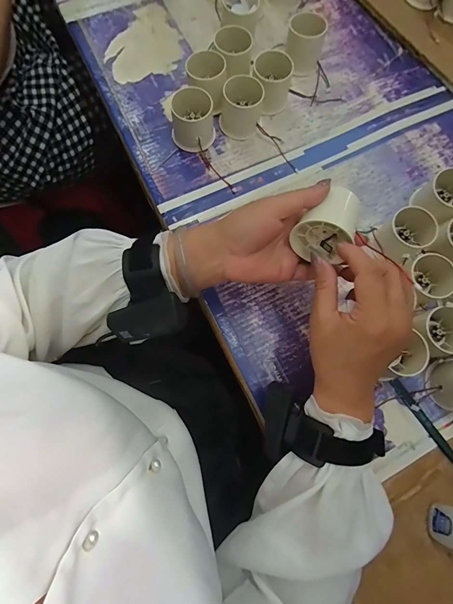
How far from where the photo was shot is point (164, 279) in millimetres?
301

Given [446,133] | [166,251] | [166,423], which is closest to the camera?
[166,251]

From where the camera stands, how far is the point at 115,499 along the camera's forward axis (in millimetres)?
225

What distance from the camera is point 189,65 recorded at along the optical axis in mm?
402

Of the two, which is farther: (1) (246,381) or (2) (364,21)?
(2) (364,21)

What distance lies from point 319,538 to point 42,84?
2.433 ft

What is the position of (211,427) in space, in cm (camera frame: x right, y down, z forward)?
(-1.8, 15.1, 38.9)

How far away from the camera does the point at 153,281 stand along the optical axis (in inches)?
11.78

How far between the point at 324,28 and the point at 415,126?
17.7 cm

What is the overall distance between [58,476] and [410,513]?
13.39 inches

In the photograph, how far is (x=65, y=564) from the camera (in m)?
0.174

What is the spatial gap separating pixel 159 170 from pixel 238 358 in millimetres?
262

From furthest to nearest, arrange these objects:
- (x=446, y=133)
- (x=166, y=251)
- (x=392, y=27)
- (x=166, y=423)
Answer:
(x=392, y=27), (x=446, y=133), (x=166, y=423), (x=166, y=251)

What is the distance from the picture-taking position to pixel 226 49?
42.1 centimetres

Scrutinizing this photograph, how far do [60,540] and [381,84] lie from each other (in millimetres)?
613

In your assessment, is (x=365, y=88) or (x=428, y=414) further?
(x=365, y=88)

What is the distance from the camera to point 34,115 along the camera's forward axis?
52.9 centimetres

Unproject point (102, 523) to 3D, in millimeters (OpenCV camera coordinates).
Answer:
(-80, 143, 209)

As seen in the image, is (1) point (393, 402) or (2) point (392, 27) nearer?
(1) point (393, 402)

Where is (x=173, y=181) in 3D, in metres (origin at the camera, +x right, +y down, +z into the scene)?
(-0.069, -0.156, 0.419)

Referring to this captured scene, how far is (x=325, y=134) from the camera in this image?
443mm

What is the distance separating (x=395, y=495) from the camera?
1.094 feet

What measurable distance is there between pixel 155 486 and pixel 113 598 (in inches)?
2.82
